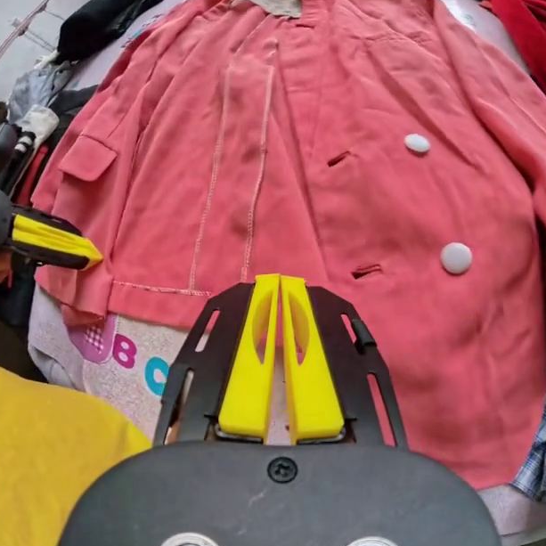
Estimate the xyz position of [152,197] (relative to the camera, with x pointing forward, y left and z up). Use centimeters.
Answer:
(26.2, 13.9, 8.7)

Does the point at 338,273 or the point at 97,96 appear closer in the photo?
the point at 338,273

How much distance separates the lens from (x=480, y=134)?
0.173 m

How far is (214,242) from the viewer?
230 millimetres

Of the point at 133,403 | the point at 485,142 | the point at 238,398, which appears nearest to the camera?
the point at 238,398

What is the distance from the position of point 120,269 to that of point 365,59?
0.371 metres

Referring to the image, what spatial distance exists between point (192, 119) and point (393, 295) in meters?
0.297

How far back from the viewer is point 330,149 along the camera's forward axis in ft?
0.706

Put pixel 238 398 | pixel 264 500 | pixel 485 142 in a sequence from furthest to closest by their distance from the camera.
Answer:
pixel 485 142 > pixel 238 398 > pixel 264 500

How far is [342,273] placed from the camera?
0.634 feet

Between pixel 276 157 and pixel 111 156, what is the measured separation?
0.746 ft

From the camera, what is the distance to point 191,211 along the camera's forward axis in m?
0.243

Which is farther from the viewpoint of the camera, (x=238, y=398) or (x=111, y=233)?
(x=111, y=233)

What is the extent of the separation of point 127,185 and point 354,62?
311 mm

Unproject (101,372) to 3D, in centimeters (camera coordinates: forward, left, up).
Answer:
(24.5, 20.6, -11.8)

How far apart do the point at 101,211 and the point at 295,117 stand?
266mm

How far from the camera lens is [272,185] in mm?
226

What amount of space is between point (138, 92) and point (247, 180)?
249mm

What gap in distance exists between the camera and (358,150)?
0.202 m

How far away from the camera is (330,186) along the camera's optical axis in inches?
8.21

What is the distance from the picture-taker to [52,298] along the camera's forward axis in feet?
0.926

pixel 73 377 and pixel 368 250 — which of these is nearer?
pixel 368 250

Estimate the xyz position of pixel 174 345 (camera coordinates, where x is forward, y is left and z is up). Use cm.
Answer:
(22.5, 9.6, -6.9)
